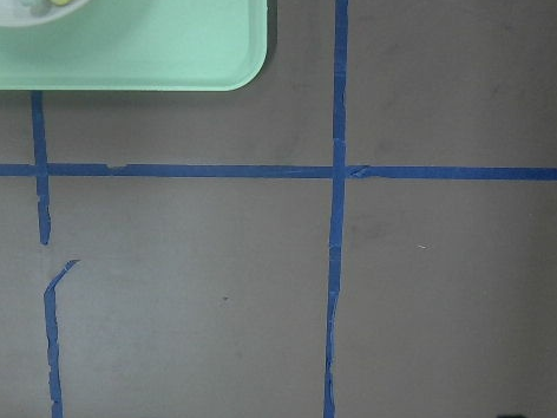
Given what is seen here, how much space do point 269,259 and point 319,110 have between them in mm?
129

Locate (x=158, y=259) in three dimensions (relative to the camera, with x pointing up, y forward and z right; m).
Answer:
(-0.042, 0.462, -0.101)

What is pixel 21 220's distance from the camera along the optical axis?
45.9 cm

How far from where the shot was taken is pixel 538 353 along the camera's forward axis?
46.7 centimetres

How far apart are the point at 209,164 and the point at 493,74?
237mm

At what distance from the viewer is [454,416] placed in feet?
1.564

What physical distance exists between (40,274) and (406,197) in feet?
1.032

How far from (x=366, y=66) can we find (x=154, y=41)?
0.549ft

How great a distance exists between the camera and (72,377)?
1.569ft

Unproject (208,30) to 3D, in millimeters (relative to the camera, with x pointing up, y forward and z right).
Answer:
(138, 432, -54)

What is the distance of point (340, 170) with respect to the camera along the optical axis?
448 millimetres

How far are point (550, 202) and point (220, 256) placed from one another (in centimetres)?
27.7

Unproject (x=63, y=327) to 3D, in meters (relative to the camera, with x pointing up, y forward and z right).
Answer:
(-0.103, 0.472, -0.186)

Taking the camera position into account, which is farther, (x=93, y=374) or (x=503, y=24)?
(x=93, y=374)

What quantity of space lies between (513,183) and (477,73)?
94 mm

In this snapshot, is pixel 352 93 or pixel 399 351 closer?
pixel 352 93

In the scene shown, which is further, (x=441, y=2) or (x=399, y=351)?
(x=399, y=351)

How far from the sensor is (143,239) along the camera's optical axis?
18.09 inches

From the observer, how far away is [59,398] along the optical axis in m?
0.481

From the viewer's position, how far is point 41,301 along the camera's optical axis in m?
0.469

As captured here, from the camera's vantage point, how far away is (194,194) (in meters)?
0.453
